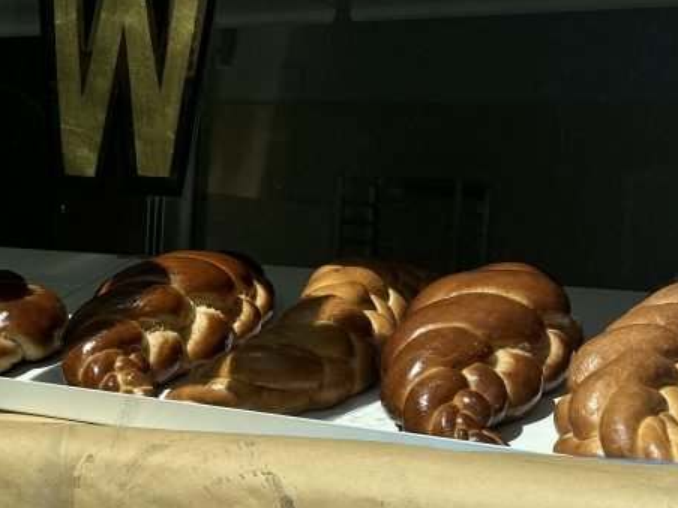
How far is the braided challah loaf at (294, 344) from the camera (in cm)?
87.5
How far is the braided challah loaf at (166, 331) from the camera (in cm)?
93.2
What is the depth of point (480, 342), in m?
0.811
